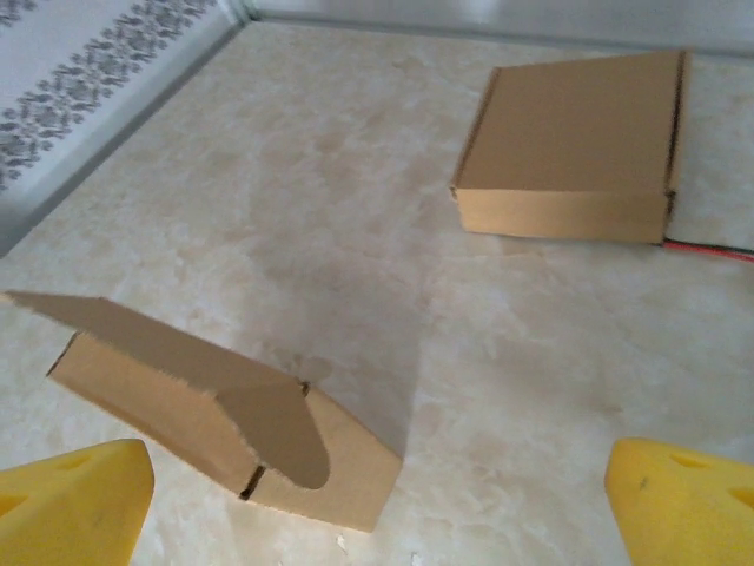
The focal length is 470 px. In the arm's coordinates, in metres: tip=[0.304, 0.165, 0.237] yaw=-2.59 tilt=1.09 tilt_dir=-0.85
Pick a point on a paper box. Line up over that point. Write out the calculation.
Paper box: pixel (252, 427)
Spot straight below the gripper: (498, 560)
Error right in the image ≈ -0.058 m
Error up in the image ≈ 0.028 m
Image right, in the arm's axes = (cos(yaw), sin(yaw)) = (cos(-2.59), sin(-2.59)) = (-0.852, -0.524)
Image up, in the arm's axes = (-sin(yaw), cos(yaw)) = (0.524, -0.852)
Move = error right × image right + error up × image up = -0.058 × (-0.852, -0.524) + 0.028 × (0.524, -0.852) = (0.064, 0.007) m
Goal = tip + move = (0.304, 0.165) + (0.064, 0.007) = (0.368, 0.172) m
Distance to move = √(0.064² + 0.007²) = 0.064 m
Lined up already (within 0.02 m)? 0.064 ≥ 0.02, so no
